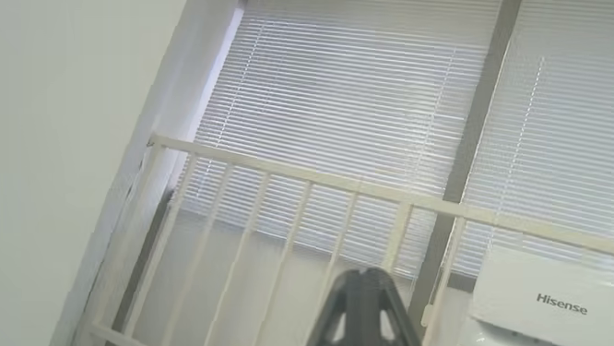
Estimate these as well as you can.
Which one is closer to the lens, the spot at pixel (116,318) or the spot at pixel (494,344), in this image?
The spot at pixel (494,344), by the look of it.

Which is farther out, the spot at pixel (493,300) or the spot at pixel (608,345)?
My answer is the spot at pixel (493,300).

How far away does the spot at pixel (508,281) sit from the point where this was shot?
About 46.6 centimetres from the camera.

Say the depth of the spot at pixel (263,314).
Estimated at 139.4 centimetres.

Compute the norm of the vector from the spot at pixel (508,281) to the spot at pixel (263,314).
104.5 centimetres

